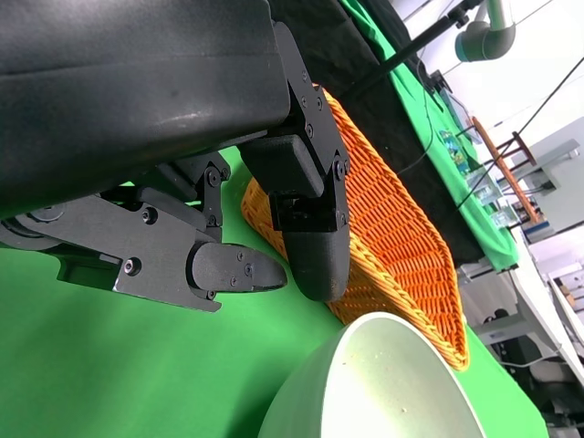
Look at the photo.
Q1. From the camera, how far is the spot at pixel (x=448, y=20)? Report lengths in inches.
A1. Somewhere near 27.1in.

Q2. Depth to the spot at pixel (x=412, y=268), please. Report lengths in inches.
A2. Maybe 18.3in.

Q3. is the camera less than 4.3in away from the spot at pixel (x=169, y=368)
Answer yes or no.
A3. No.

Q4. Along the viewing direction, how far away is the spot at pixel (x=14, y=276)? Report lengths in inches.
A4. That's 6.9in.

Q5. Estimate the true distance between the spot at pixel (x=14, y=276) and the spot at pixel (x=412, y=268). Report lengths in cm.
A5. Approximately 41.1cm.

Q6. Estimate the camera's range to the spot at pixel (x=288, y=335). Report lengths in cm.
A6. Looks like 30.0cm.

